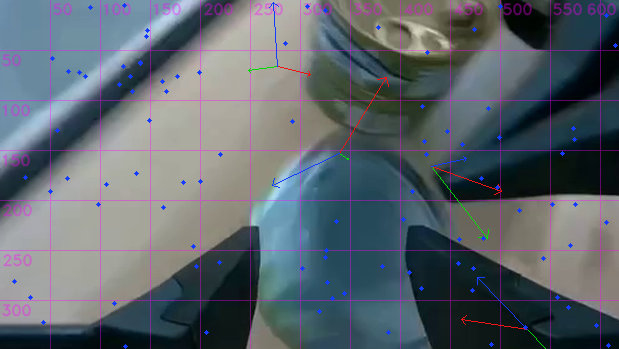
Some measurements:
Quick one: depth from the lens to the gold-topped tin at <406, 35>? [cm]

The gold-topped tin at <406, 35> appears at a camera distance of 18.3 centimetres.

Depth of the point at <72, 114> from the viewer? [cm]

The point at <72, 114> is at a depth of 34.2 centimetres.

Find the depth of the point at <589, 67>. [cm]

The point at <589, 67> appears at a camera distance of 12.1 centimetres.

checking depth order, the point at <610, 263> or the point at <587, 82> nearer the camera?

From the camera's viewpoint, the closer of the point at <610, 263> and the point at <587, 82> is the point at <587, 82>.

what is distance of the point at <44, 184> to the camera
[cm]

The z-distance from the camera to the point at <44, 184> is 31.0 centimetres.

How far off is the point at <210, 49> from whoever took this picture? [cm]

Judging by eye, the point at <210, 49> is 40.7 centimetres from the camera.

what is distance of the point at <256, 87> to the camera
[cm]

From where the picture was taken, the point at <256, 87> is about 39.7 centimetres away.

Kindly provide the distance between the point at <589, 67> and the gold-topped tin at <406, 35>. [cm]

A string stretched from the point at <589, 67> to the gold-topped tin at <406, 35> would measure 8.0 centimetres.

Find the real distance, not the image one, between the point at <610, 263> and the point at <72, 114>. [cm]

The distance separating the point at <610, 263> and the point at <72, 114> is roughly 51.6 centimetres.

